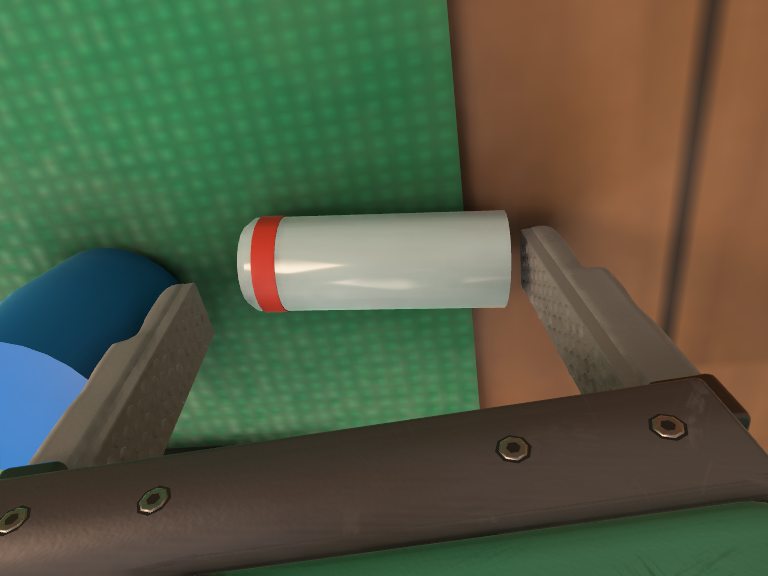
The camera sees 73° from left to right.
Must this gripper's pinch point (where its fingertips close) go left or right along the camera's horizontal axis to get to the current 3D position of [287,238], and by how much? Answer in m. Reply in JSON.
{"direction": "left", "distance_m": 0.021}

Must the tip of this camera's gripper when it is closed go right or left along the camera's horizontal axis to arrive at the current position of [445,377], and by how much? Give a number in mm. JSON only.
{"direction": "right", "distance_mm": 32}

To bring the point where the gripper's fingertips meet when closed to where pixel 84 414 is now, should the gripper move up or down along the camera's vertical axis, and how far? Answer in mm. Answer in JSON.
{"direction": "down", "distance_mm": 29}

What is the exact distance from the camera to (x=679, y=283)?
181 mm

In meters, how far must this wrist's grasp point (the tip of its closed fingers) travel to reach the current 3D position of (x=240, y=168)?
0.054

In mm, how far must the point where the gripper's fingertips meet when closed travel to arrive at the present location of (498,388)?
82

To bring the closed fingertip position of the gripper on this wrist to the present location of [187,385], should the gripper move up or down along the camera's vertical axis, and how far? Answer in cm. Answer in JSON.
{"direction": "down", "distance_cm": 2.9}

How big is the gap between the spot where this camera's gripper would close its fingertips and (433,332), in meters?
0.043

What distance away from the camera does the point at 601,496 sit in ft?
0.204

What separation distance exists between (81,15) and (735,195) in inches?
8.04

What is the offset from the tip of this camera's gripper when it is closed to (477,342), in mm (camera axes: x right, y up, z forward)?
(44, -23, 35)

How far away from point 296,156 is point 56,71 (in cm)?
7.5

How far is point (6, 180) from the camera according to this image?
17.5 centimetres

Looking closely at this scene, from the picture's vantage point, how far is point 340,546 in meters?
0.062

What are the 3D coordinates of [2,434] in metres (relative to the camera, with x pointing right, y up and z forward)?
(-0.112, -0.043, 0.151)

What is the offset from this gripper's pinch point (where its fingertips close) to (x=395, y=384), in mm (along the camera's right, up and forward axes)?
(12, -40, 43)

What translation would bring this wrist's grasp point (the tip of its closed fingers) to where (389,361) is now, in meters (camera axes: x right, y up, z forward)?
(0.010, -0.030, 0.038)

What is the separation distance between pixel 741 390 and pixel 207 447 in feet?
0.726

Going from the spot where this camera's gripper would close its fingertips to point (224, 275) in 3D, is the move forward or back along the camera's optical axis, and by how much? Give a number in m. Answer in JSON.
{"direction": "forward", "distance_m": 0.023}

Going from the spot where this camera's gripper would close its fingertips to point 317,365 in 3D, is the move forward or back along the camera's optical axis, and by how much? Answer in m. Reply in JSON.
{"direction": "forward", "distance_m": 0.041}
